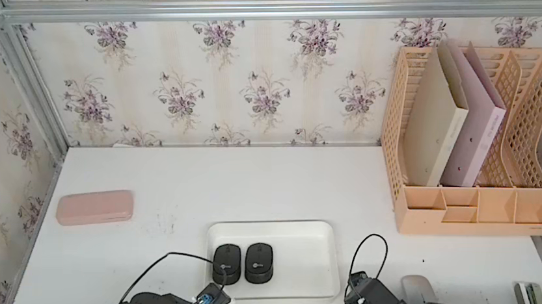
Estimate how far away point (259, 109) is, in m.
1.193
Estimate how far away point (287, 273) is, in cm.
98.9
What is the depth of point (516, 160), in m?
1.169
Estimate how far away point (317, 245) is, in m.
1.034
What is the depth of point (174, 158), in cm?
121.9
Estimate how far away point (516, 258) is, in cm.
102.3
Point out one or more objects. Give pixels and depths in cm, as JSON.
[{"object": "small black mouse with logo", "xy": [228, 262], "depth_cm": 97.9}, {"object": "black rounded wireless mouse", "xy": [258, 262], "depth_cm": 97.0}, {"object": "pink rectangular case", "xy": [103, 206], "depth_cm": 107.9}, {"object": "beige folder", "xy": [436, 106], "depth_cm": 102.5}, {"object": "pink folder", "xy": [487, 110], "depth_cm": 89.4}, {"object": "peach desk file organizer", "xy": [513, 193], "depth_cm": 102.4}]
